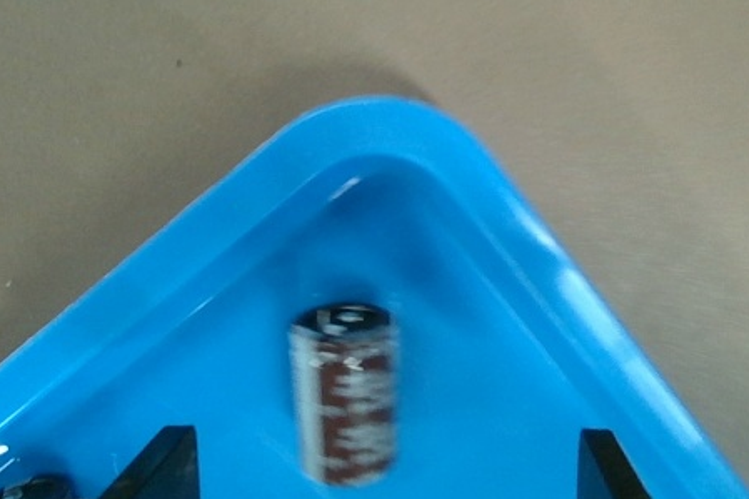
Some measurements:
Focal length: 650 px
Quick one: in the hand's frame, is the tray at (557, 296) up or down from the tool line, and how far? Move 0.041 m up.
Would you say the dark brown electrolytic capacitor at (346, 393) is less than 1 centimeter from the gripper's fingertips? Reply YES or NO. NO.
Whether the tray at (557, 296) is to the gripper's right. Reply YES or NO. YES.
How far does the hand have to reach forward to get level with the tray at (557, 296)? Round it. That'd be 1 centimeter.
